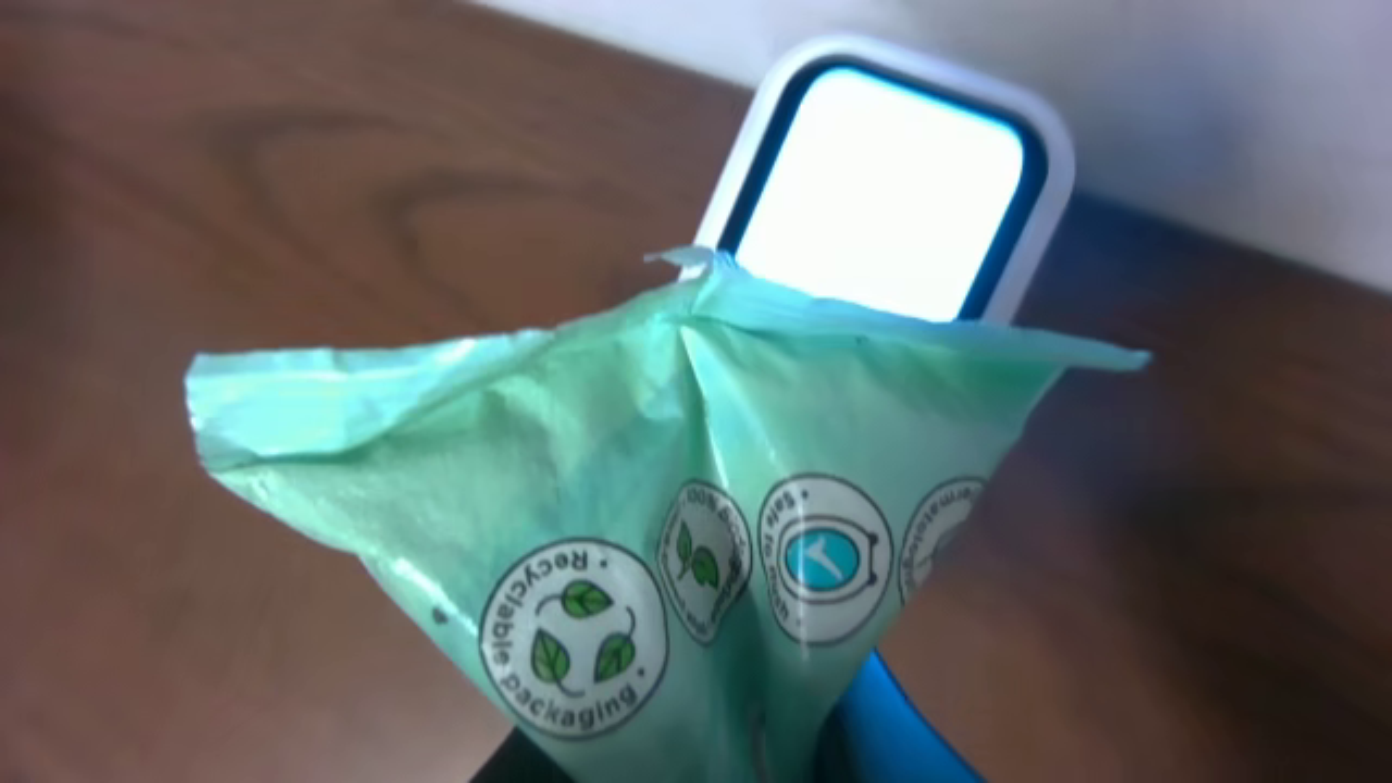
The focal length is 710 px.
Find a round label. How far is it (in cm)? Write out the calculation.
Location: (573, 634)
Edges: (574, 540), (574, 738)
Span in the image = 738 - 540 = 198 px
True span ~ 1.6 cm
Distance from the camera = focal length * true span / span in the image = 710 * 1.6 / 198 = 5.7 cm
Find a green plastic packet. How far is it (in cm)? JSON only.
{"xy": [649, 492], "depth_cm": 6.1}
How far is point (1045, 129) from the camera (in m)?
0.183
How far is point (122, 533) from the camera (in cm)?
26.1
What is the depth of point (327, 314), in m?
0.279
